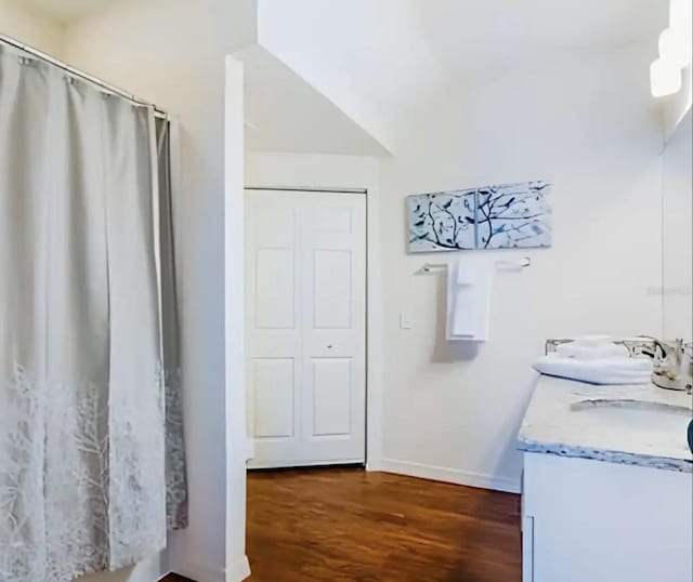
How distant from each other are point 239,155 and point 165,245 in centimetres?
47

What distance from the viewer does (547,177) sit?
294cm

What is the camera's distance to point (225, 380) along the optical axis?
2057 millimetres

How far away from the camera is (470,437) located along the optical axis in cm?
315

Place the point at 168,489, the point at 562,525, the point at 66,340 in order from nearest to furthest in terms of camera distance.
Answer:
the point at 562,525 → the point at 66,340 → the point at 168,489

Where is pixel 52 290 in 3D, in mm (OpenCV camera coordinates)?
(-927, -2, 1645)

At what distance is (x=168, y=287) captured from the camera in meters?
2.08

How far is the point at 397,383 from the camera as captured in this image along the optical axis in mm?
3385

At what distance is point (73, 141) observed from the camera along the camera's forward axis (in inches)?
67.6

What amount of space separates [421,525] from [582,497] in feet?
5.45

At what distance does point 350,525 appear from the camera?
103 inches

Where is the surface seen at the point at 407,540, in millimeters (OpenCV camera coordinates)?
(286, 1168, 2441)

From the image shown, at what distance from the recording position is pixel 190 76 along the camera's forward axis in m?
2.12

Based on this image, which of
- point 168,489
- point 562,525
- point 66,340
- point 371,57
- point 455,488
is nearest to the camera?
point 562,525

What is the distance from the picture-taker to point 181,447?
2104 mm

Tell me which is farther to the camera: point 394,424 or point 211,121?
point 394,424

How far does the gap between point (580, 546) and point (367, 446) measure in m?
2.41

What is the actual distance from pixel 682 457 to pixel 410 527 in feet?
5.91

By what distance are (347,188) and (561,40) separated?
4.80 ft

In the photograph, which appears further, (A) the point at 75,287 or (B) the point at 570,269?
(B) the point at 570,269

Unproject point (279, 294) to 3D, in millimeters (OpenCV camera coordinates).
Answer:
(-439, 25, 3438)

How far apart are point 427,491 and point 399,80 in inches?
93.2
